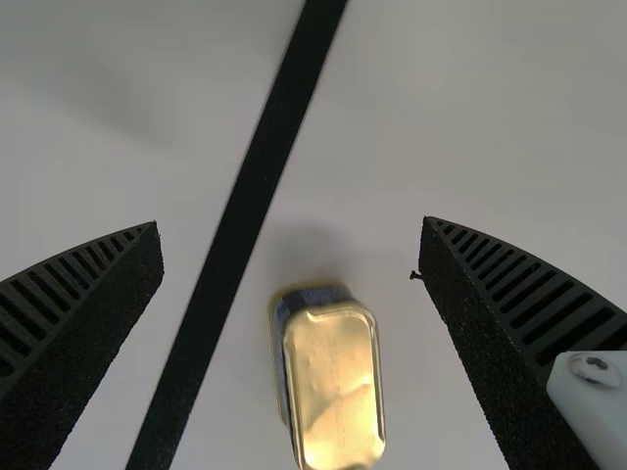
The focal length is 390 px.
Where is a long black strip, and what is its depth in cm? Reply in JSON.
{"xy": [299, 72], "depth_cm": 23.1}
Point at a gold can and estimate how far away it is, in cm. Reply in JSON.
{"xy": [323, 332], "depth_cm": 19.4}
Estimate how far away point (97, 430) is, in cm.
22.6
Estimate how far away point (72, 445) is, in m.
0.223
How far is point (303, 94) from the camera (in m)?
0.233
